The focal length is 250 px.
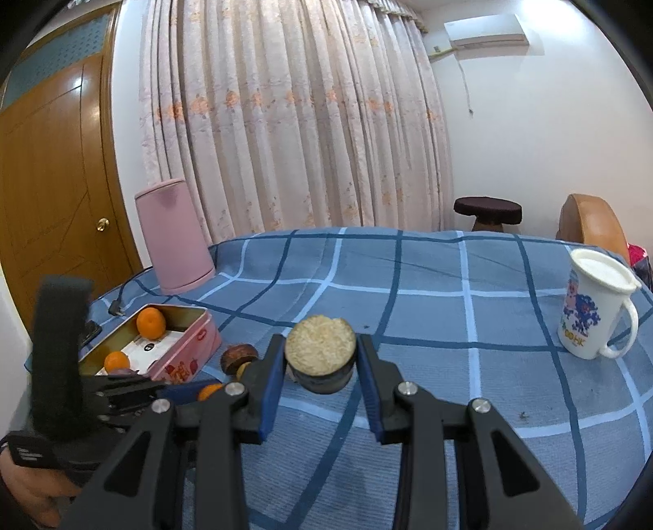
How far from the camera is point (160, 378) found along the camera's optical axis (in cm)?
19.4

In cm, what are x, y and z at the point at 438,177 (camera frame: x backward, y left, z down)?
(-199.2, -110.3, -94.4)

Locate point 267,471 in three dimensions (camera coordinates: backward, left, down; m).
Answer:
(-0.139, 0.038, 0.140)

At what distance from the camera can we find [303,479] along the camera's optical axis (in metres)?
0.132

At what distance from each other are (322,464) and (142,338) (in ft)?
1.063

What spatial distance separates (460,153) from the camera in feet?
6.391

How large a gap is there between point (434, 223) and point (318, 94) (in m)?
1.553

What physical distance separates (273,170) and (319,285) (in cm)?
102.7

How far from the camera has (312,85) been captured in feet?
3.752

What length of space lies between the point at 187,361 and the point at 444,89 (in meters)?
2.811

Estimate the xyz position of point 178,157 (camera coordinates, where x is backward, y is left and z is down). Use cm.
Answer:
(-86.4, 60.6, -52.7)

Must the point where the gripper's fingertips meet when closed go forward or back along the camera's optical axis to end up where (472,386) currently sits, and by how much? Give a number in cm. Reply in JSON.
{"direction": "forward", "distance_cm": 4.2}

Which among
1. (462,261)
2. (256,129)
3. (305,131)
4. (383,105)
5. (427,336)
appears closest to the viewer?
(427,336)

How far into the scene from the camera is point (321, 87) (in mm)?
1148

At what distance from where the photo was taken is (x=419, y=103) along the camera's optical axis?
1.641 metres

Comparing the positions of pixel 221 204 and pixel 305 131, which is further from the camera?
pixel 305 131

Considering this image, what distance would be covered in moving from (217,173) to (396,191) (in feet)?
4.219

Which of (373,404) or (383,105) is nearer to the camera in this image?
(373,404)

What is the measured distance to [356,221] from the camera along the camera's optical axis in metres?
1.494

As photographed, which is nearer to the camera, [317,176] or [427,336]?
[427,336]

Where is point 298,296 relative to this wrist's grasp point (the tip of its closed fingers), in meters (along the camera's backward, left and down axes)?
(-0.241, 0.032, -0.011)

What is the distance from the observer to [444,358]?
0.212 metres

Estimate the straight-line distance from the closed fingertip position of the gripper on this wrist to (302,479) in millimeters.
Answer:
104

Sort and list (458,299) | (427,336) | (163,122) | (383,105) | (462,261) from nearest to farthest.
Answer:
(427,336) < (458,299) < (462,261) < (163,122) < (383,105)

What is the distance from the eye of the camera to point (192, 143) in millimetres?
905

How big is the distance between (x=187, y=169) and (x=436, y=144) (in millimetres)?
2052

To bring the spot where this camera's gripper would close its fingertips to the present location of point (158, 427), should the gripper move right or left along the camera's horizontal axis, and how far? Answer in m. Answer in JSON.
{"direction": "left", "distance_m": 0.049}
